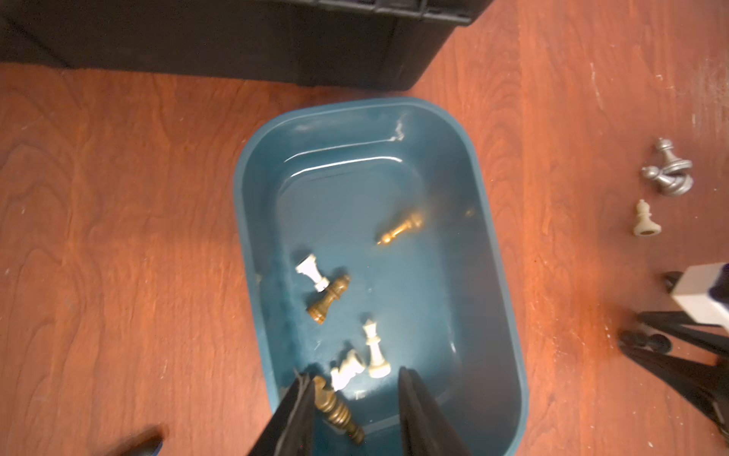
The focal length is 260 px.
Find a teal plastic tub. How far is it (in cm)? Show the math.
Pixel: (336, 125)
Endpoints: (248, 288), (504, 273)
Size in the image = √((504 - 248)² + (288 - 273)²) = 256 px
Actual size ≈ 16.9 cm
Depth = focal length · actual size / size in the image = 260 · 16.9 / 256 = 17.2 cm
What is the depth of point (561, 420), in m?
0.25
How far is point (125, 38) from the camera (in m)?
0.16
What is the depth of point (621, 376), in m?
0.27
